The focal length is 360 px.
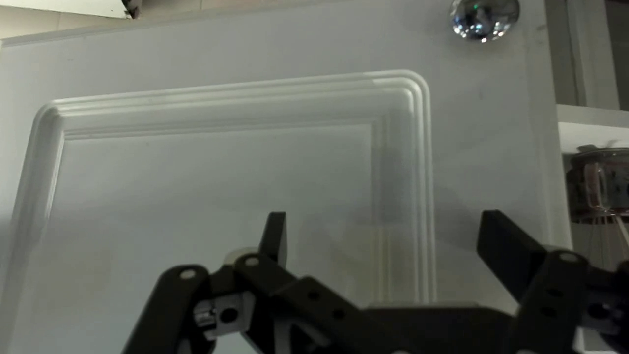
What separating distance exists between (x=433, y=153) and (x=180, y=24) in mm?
180

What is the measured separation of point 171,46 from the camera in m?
0.231

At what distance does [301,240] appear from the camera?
0.184m

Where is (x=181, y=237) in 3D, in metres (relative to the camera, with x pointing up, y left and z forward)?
(-0.032, 0.075, 0.200)

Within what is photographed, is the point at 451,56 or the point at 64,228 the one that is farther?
the point at 64,228

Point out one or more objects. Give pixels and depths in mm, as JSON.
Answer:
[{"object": "recessed panel", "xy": [211, 212], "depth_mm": 200}]

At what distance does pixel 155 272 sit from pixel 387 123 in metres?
0.150

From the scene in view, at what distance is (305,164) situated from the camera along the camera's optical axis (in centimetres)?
19.5

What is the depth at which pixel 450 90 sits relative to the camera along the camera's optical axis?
18.3 centimetres

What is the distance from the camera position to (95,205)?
216 millimetres

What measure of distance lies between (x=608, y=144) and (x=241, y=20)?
422 millimetres

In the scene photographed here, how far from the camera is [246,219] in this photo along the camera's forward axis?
19.4 cm

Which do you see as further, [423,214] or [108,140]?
[108,140]

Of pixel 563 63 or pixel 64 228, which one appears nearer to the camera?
pixel 64 228

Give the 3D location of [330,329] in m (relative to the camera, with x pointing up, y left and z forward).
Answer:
(-0.033, -0.003, 0.080)

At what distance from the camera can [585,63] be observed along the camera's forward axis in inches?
28.65

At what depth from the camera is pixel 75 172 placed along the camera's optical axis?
0.224 meters

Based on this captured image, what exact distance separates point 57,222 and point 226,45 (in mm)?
148
